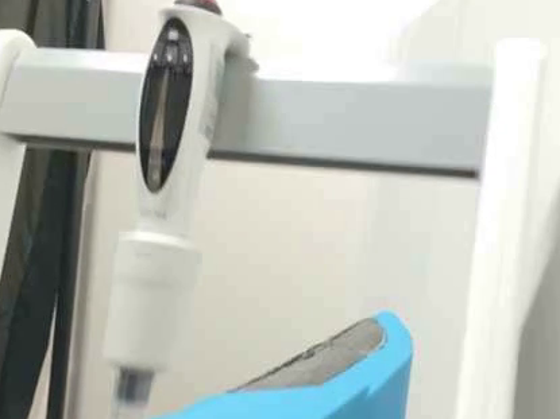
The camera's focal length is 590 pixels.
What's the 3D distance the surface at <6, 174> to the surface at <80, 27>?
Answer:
Somewhere around 39 in.
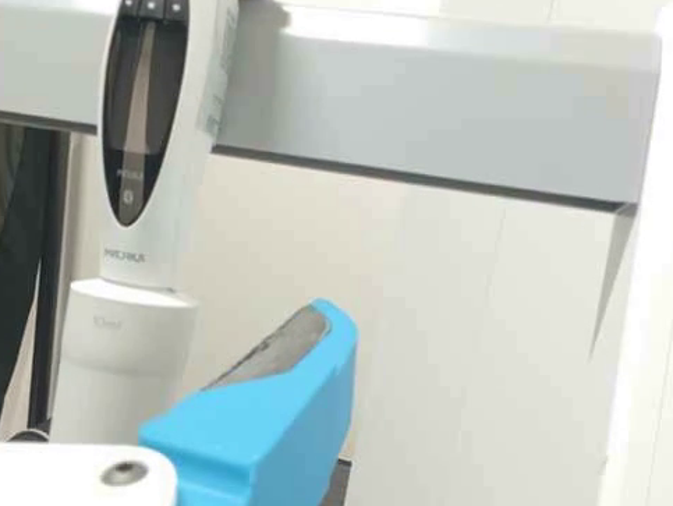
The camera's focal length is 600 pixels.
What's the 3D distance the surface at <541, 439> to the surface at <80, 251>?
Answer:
Somewhere around 40 in.
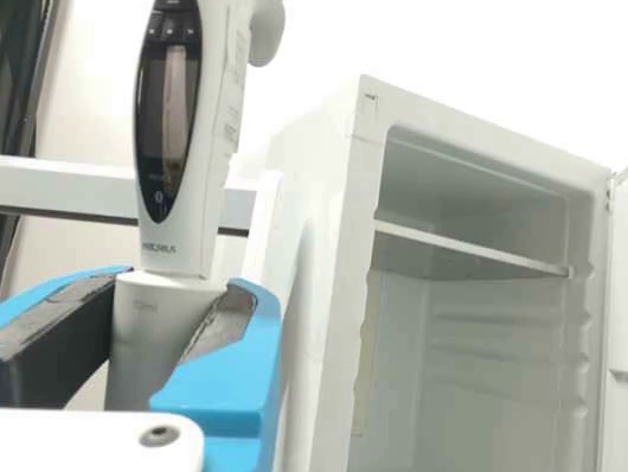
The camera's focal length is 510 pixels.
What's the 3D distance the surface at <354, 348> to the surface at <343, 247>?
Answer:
Somewhere around 3 in.
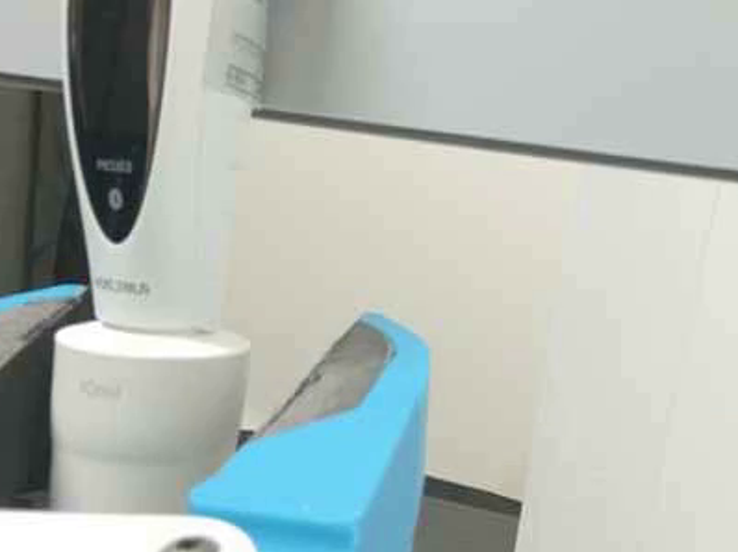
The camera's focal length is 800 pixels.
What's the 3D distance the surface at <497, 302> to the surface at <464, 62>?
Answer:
Somewhere around 33 in.
